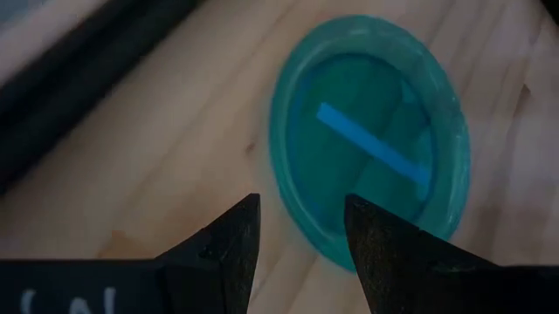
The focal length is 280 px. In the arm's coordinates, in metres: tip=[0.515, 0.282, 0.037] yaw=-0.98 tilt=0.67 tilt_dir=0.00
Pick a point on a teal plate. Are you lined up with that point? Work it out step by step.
Teal plate: at (367, 166)
Where the gripper would land, going straight down: (271, 211)
Error right in the picture ≈ 0.064 m
Error up in the picture ≈ 0.028 m
Picture right, in the arm's axes = (cos(yaw), sin(yaw)) = (cos(-0.98), sin(-0.98)) = (0.557, -0.830)
Picture up, in the arm's axes = (-sin(yaw), cos(yaw)) = (0.830, 0.557)
Move = error right × picture right + error up × picture up = 0.064 × (0.557, -0.830) + 0.028 × (0.830, 0.557) = (0.059, -0.038) m
Target = tip + move = (0.515, 0.282) + (0.059, -0.038) = (0.574, 0.244) m
Distance to move = √(0.059² + (-0.038)²) = 0.070 m
Lined up (within 0.02 m)? 0.070 ≥ 0.02, so no
